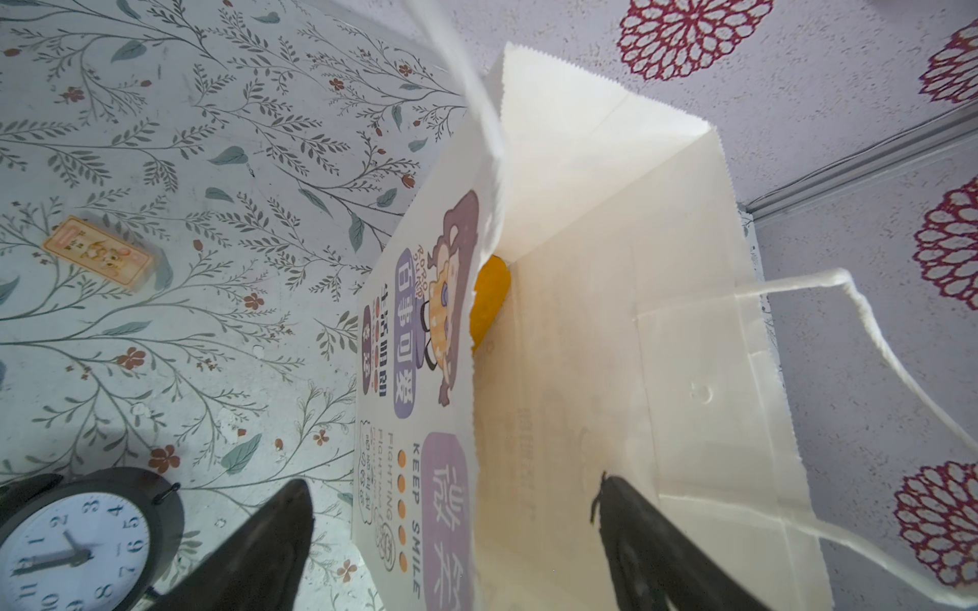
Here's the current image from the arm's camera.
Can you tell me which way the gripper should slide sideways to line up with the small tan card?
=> left
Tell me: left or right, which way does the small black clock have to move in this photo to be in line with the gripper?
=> right
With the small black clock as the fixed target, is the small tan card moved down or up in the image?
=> down
